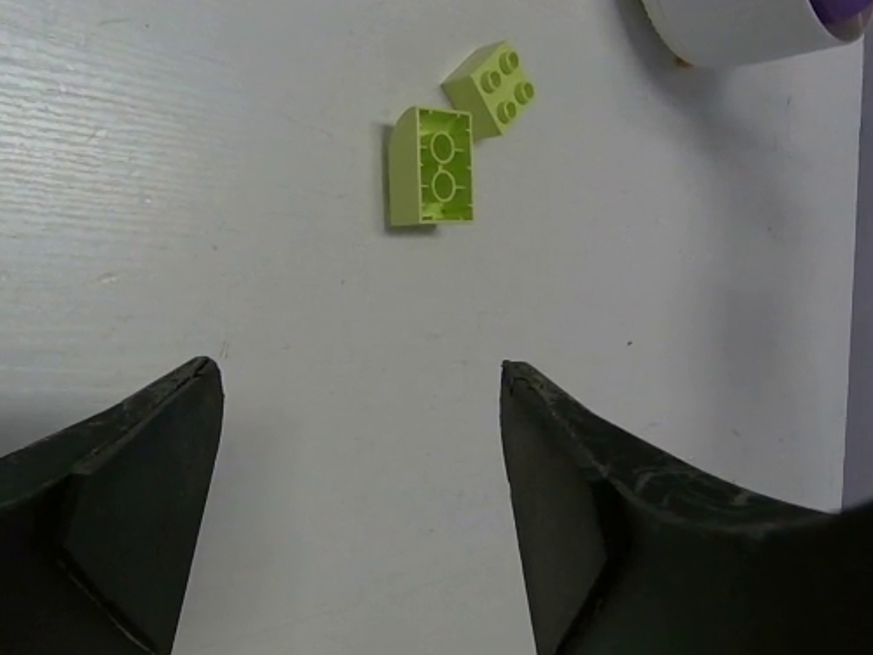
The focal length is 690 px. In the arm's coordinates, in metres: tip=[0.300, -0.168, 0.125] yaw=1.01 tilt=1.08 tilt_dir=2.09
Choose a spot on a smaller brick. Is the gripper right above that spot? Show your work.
Smaller brick: pixel (493, 86)
Going straight down, the gripper lands at: (155, 349)
Gap right in the image ~ 0.139 m
Gap up in the image ~ 0.111 m
Image right, in the arm's axes = (cos(yaw), sin(yaw)) = (cos(1.01), sin(1.01)) = (0.532, 0.847)
Image up, in the arm's axes = (-sin(yaw), cos(yaw)) = (-0.847, 0.532)
Move = gap right * image right + gap up * image up = 0.139 * (0.532, 0.847) + 0.111 * (-0.847, 0.532) = (-0.020, 0.177) m
New position = tip + move = (0.300, -0.168) + (-0.020, 0.177) = (0.280, 0.009) m
Distance to move = sqrt((-0.020)**2 + 0.177**2) = 0.178 m
Lined up (within 0.02 m)? 0.178 >= 0.02, so no
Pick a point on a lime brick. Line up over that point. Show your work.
Lime brick: pixel (435, 168)
Going straight down, the gripper lands at: (155, 349)
Gap right in the image ~ 0.109 m
Gap up in the image ~ 0.072 m
Image right, in the arm's axes = (cos(yaw), sin(yaw)) = (cos(1.01), sin(1.01)) = (0.532, 0.847)
Image up, in the arm's axes = (-sin(yaw), cos(yaw)) = (-0.847, 0.532)
Move = gap right * image right + gap up * image up = 0.109 * (0.532, 0.847) + 0.072 * (-0.847, 0.532) = (-0.003, 0.131) m
New position = tip + move = (0.300, -0.168) + (-0.003, 0.131) = (0.297, -0.037) m
Distance to move = sqrt((-0.003)**2 + 0.131**2) = 0.131 m
Lined up to begin with (within 0.02 m)? 0.131 >= 0.02, so no
